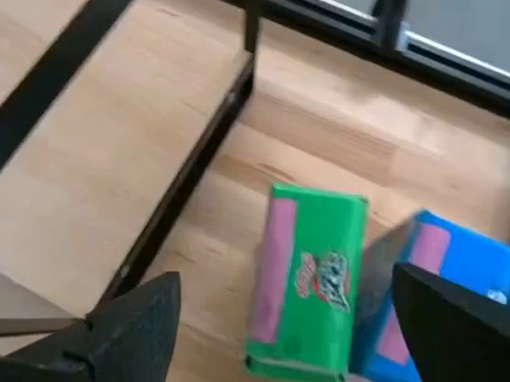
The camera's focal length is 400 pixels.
[INFO] est. length of the small green cardboard cereal box at (306, 284): 74 millimeters
[INFO] the small green cardboard cereal box at (306, 284) breadth: 38 millimeters
[INFO] measured depth of the small blue cereal box at (474, 263): 156 millimeters
